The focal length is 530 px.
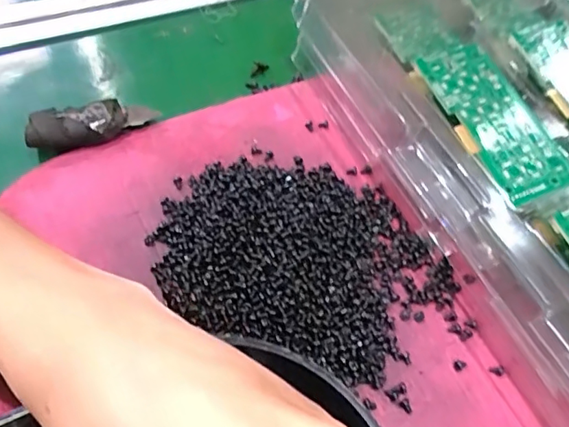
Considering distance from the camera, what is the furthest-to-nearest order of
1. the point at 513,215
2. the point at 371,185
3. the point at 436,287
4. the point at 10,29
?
the point at 10,29 → the point at 371,185 → the point at 436,287 → the point at 513,215

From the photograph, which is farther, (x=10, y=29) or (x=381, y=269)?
(x=10, y=29)

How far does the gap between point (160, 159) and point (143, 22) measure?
4.99 inches

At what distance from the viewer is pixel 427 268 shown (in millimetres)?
285

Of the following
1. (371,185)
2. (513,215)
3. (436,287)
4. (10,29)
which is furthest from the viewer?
(10,29)

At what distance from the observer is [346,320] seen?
258 mm

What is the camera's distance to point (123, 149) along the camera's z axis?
0.304m

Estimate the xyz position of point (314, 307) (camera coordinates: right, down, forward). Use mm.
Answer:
(15, 45, 257)

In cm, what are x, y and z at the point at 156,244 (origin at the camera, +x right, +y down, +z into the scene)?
(-6.6, 1.6, 27.4)

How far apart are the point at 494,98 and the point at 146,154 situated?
19.5cm

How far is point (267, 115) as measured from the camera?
0.329 meters

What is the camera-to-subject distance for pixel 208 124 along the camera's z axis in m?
0.321

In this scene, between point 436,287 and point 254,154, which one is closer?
point 436,287

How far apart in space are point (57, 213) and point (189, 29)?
0.545ft

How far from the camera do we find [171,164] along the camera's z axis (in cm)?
30.3

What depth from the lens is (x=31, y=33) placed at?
0.365 meters

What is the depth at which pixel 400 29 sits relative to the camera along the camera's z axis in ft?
1.065

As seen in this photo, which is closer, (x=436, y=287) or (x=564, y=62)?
(x=436, y=287)

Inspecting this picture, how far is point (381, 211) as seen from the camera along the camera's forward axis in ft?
0.983

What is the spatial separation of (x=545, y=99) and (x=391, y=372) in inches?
6.82

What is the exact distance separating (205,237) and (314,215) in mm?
59

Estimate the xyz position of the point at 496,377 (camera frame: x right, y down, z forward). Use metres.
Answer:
(0.103, 0.080, 0.259)

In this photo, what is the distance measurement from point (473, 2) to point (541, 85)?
0.282ft
